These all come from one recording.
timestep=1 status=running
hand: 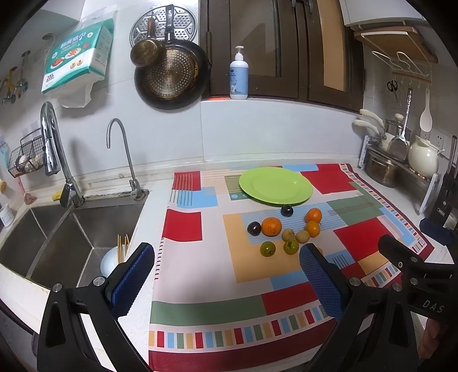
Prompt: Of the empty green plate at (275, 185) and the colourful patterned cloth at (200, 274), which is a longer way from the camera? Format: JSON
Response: {"answer": "empty green plate"}

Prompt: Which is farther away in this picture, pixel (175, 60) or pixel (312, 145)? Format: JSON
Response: {"answer": "pixel (312, 145)"}

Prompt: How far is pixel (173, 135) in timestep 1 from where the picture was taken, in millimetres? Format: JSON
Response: {"answer_mm": 525}

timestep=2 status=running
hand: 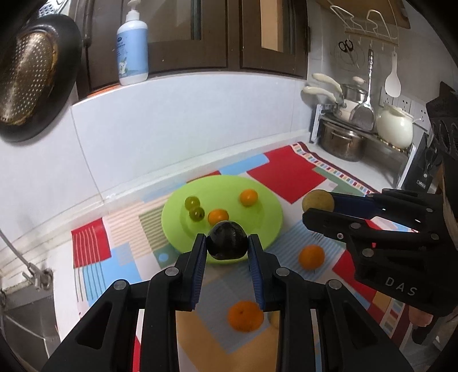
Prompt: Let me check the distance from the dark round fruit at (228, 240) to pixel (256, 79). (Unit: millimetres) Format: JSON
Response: {"answer_mm": 420}

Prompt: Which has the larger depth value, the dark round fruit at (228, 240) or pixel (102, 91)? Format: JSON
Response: {"answer": "pixel (102, 91)"}

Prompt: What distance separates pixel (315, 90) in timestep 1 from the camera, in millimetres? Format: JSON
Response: {"answer_mm": 554}

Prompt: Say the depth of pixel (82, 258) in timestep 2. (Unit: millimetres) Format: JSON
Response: {"answer_mm": 227}

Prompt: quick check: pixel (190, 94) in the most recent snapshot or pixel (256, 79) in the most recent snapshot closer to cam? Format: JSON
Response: {"answer": "pixel (190, 94) in the most recent snapshot"}

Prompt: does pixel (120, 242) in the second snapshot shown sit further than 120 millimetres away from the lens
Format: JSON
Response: {"answer": true}

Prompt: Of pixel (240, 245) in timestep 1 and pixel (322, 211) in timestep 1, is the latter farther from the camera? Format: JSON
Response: {"answer": true}

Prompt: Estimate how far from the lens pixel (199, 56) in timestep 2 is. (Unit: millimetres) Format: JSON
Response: {"answer_mm": 322}

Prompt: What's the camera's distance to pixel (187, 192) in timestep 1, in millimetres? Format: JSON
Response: {"answer_mm": 496}

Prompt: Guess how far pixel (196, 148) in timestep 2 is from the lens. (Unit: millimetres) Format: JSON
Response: {"answer_mm": 387}

